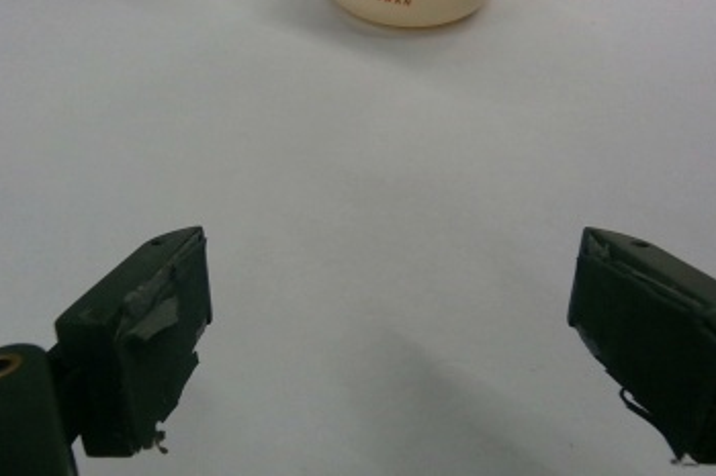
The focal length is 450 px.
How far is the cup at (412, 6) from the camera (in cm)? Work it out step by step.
True size ≈ 7.1 cm
Endpoints: (344, 6), (479, 6)
Size in the image = 479 − 344 = 135 px
Distance from the camera = focal length × true size ÷ size in the image = 450 × 7.1 ÷ 135 = 23.7 cm
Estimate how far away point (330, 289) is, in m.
0.156
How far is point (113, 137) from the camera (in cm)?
19.8
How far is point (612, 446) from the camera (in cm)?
12.8
